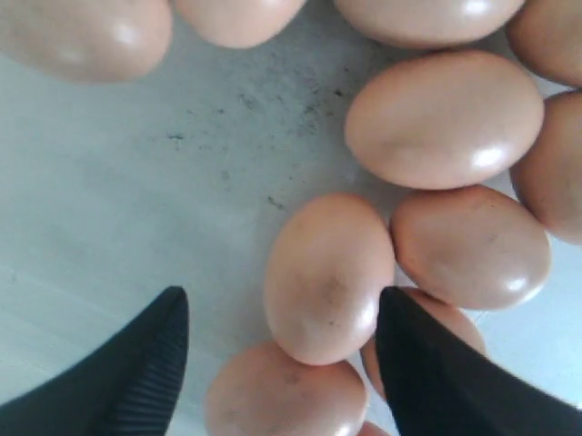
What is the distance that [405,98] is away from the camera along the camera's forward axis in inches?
4.92

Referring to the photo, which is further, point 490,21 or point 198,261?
point 198,261

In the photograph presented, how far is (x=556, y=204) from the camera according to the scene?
0.486 ft

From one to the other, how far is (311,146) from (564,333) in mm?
145

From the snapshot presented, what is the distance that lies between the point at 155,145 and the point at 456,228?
4.07 inches

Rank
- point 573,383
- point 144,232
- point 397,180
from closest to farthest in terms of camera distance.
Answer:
point 397,180, point 144,232, point 573,383

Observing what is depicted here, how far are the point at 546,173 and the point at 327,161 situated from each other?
0.072 m

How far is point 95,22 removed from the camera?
0.104 metres

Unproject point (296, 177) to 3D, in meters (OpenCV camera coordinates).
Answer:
(0.002, -0.008, 0.166)

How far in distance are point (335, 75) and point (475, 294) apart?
0.085 meters

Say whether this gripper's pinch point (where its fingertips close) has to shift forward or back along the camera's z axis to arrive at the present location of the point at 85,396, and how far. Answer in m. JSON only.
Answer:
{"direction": "back", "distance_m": 0.050}

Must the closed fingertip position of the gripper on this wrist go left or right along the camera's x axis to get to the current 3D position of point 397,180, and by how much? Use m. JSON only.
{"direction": "right", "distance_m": 0.032}

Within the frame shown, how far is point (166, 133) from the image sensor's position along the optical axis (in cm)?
15.6

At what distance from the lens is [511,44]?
0.462 feet

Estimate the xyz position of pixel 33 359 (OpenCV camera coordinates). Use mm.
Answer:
(-102, 64, 180)

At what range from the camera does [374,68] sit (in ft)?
0.509

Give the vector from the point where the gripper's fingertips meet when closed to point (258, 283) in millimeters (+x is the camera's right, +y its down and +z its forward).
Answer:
(-12, 2, 59)

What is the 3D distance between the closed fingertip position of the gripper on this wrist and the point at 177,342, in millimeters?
29

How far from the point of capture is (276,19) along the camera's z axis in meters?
0.115

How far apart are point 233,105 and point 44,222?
0.080m

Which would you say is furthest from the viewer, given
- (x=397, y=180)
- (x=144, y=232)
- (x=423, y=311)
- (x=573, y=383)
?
(x=573, y=383)

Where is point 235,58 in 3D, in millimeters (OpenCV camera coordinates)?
(-18, -47, 150)

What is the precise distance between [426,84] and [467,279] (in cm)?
6.0

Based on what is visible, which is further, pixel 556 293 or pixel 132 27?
pixel 556 293

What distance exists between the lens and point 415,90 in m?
0.124

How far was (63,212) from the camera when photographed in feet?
0.531

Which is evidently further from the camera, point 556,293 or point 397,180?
point 556,293
